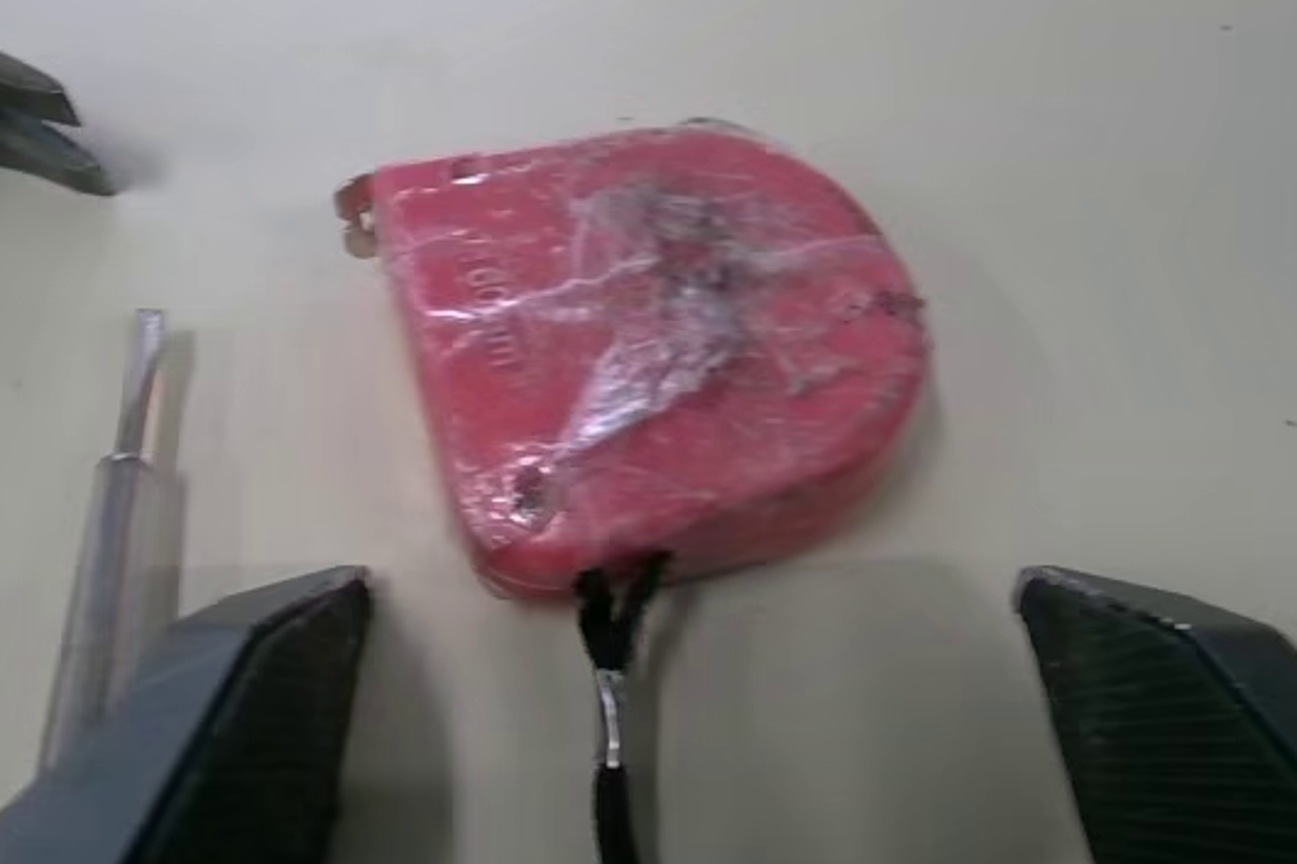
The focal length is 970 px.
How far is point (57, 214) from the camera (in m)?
0.126
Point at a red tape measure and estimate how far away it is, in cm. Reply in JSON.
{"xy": [647, 356], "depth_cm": 10.2}
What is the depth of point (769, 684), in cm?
10.0
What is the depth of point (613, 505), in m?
0.096
